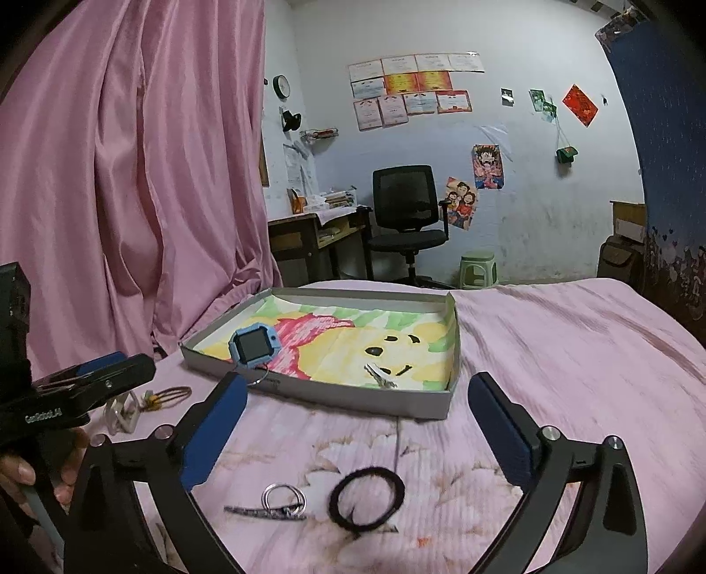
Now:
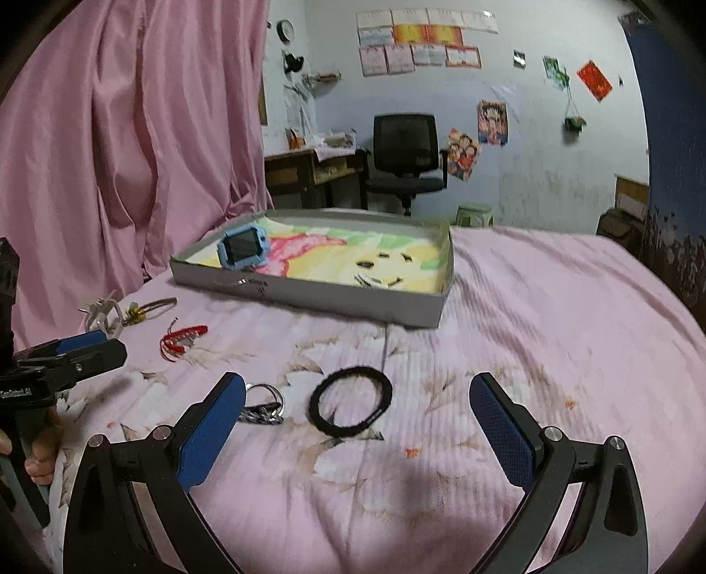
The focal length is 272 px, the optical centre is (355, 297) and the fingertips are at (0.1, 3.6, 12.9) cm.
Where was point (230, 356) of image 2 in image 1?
[251, 457]
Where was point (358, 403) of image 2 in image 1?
[374, 501]
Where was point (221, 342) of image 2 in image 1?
[241, 443]
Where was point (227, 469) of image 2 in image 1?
[260, 562]
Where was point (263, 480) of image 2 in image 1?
[292, 570]
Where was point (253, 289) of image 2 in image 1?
[266, 385]
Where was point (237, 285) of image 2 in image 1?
[251, 384]
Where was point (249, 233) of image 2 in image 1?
[259, 332]
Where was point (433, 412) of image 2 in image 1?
[442, 505]
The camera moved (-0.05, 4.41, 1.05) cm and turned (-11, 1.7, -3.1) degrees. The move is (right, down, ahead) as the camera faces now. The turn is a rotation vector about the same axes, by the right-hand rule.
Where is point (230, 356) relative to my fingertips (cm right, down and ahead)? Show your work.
Match in image 1: (251, 457)
Lens distortion: too large to triangulate
Depth by eye ≈ 19.1 cm
Right of the camera ≈ -9.6 cm
Down from the camera ≈ 4.6 cm
Offset = (right, down, depth) - fingertips = (-9.6, 4.6, 19.1) - (0.1, 3.6, 12.9) = (-9.7, 1.0, 6.2) cm
Would closing now pinch that exact spot? no
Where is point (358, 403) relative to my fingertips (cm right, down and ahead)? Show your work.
Match in image 1: (374, 501)
Lens distortion: too large to triangulate
Depth by eye ≈ 16.2 cm
Right of the camera ≈ 0.2 cm
Down from the camera ≈ 6.7 cm
Offset = (right, down, depth) - fingertips = (0.2, 6.7, 16.2) - (0.1, 3.6, 12.9) = (0.1, 3.1, 3.3) cm
Would closing now pinch that exact spot? no
